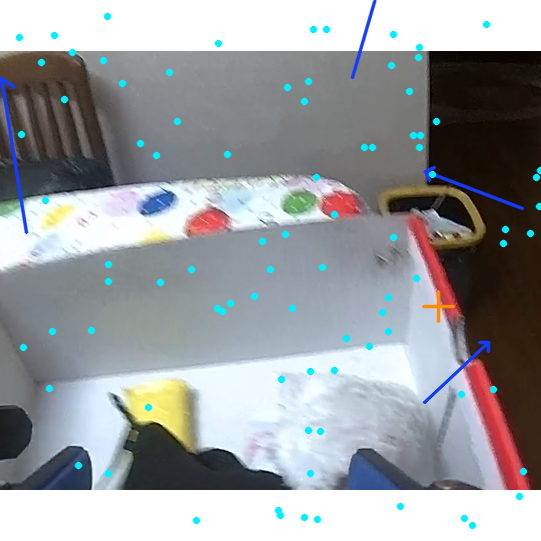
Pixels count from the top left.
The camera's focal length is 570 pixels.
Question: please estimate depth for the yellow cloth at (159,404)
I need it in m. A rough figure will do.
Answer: 0.4

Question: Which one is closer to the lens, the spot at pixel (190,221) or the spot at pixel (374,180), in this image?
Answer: spot at pixel (190,221)

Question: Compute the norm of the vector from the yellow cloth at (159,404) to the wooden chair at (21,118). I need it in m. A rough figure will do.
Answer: 1.1

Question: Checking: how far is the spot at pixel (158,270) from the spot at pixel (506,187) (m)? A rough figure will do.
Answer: 1.8

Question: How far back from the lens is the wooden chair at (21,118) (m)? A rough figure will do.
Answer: 1.2

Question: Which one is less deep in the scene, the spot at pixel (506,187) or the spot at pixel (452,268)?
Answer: spot at pixel (452,268)

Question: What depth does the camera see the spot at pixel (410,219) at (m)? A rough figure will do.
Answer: 0.3

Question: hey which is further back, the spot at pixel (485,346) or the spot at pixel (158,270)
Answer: spot at pixel (485,346)

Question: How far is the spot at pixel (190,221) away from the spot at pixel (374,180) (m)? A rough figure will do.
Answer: 0.9

